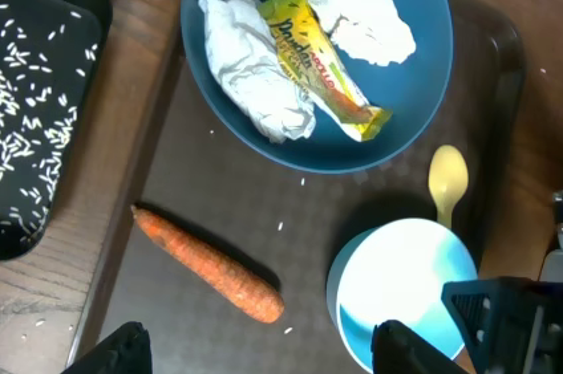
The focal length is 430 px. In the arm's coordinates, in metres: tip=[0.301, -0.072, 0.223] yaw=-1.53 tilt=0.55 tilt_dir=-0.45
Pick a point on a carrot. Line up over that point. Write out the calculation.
Carrot: pixel (230, 277)
Going straight down, the gripper lands at: (170, 245)
Error right in the picture: about 0.041 m
Error up in the picture: about -0.024 m
Picture right, in the arm's axes = (cos(yaw), sin(yaw)) = (cos(-1.53), sin(-1.53)) = (0.041, -0.999)
Picture up, in the arm's axes = (-sin(yaw), cos(yaw)) = (0.999, 0.041)
Move = error right * picture right + error up * picture up = 0.041 * (0.041, -0.999) + (-0.024) * (0.999, 0.041) = (-0.022, -0.042) m
Goal = tip + move = (0.301, -0.072) + (-0.022, -0.042) = (0.279, -0.114) m
Length of the move = sqrt((-0.022)^2 + (-0.042)^2) = 0.047 m
Already lined up (within 0.02 m)? 0.047 >= 0.02, so no
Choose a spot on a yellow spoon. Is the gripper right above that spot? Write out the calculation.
Yellow spoon: pixel (448, 169)
Going straight down, the gripper lands at: (170, 245)
Error right in the picture: about 0.237 m
Error up in the picture: about 0.060 m
Picture right, in the arm's axes = (cos(yaw), sin(yaw)) = (cos(-1.53), sin(-1.53)) = (0.041, -0.999)
Picture up, in the arm's axes = (-sin(yaw), cos(yaw)) = (0.999, 0.041)
Move = error right * picture right + error up * picture up = 0.237 * (0.041, -0.999) + 0.060 * (0.999, 0.041) = (0.070, -0.234) m
Goal = tip + move = (0.301, -0.072) + (0.070, -0.234) = (0.371, -0.306) m
Length of the move = sqrt(0.070^2 + (-0.234)^2) = 0.244 m
Lined up (within 0.02 m)? 0.244 >= 0.02, so no
